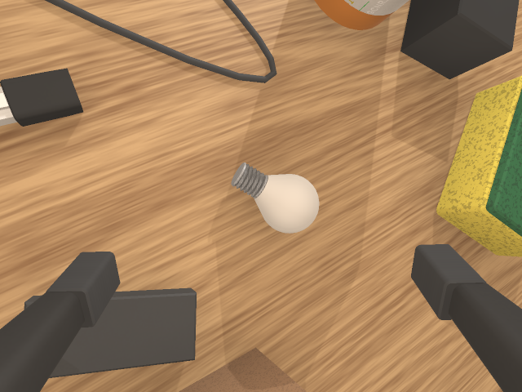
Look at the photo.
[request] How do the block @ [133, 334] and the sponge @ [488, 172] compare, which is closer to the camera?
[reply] block
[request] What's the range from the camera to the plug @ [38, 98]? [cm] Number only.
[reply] 12.9
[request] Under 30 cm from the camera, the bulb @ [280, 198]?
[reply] Yes.
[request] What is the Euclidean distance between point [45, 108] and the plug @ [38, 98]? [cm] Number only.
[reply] 0.4
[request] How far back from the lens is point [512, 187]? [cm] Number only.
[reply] 18.1
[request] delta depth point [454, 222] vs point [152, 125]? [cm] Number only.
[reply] 5.3
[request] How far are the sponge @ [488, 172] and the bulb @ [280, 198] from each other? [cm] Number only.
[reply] 12.2
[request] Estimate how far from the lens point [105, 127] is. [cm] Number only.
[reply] 14.8
